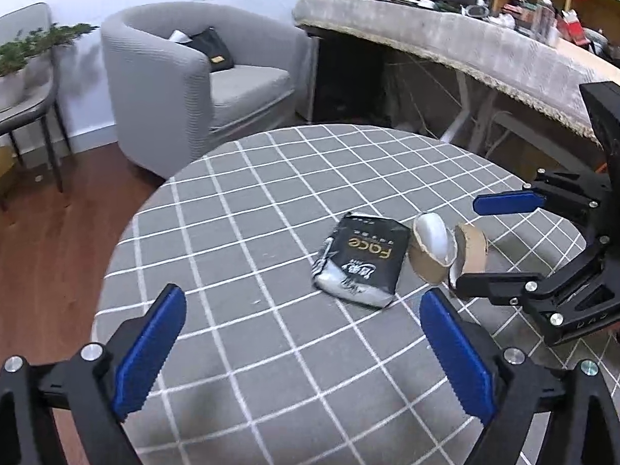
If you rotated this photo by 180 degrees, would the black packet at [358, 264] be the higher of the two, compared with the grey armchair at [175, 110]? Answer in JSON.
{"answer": "yes"}
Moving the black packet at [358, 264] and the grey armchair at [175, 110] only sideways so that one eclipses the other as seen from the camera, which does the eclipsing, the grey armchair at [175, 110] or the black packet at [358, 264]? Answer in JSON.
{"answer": "the black packet"}
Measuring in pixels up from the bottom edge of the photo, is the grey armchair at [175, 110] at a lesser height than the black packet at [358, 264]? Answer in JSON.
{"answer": "no"}
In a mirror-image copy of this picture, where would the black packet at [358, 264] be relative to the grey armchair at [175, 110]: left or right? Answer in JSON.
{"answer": "left"}
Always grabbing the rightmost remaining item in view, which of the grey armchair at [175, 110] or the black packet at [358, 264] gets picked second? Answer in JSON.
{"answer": "the grey armchair"}
